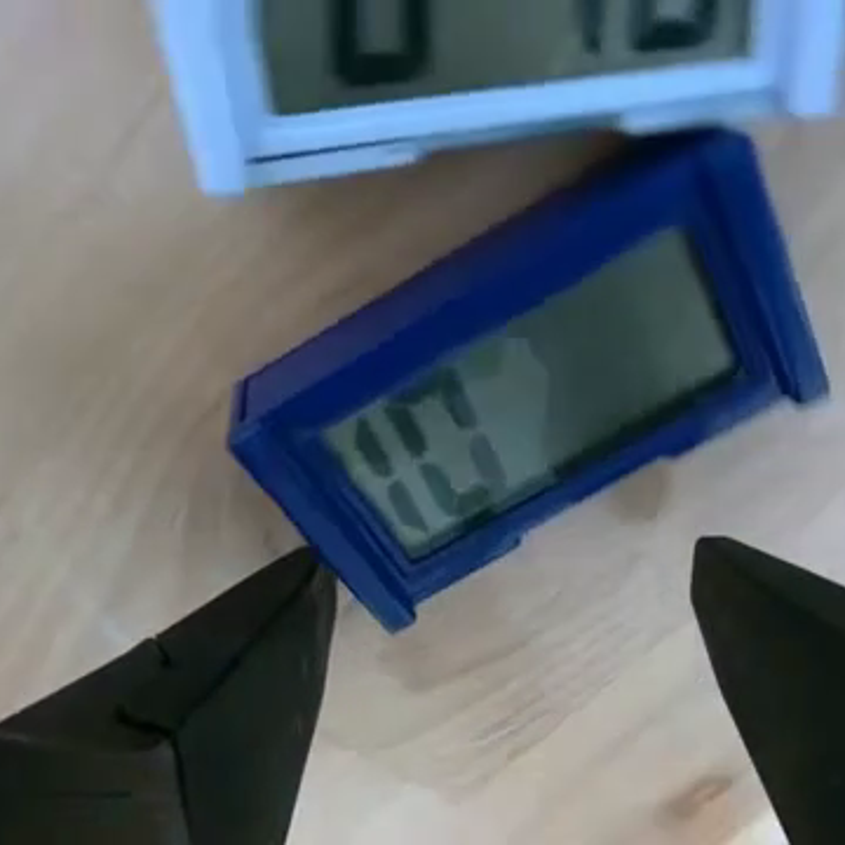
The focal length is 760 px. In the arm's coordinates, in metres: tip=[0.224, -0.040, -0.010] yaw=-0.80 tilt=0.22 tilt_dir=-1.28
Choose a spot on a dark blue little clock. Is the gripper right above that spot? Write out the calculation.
Dark blue little clock: at (526, 409)
Spot straight below the gripper: (503, 551)
Error right in the picture ≈ -0.001 m
Error up in the picture ≈ 0.029 m
Picture right, in the arm's axes = (cos(yaw), sin(yaw)) = (cos(-0.80), sin(-0.80)) = (0.697, -0.717)
Picture up, in the arm's axes = (-sin(yaw), cos(yaw)) = (0.717, 0.697)
Move = error right × picture right + error up × picture up = -0.001 × (0.697, -0.717) + 0.029 × (0.717, 0.697) = (0.020, 0.021) m
Goal = tip + move = (0.224, -0.040) + (0.020, 0.021) = (0.244, -0.019) m
Length of the move = √(0.020² + 0.021²) = 0.029 m
Lined up (within 0.02 m)? 0.029 ≥ 0.02, so no
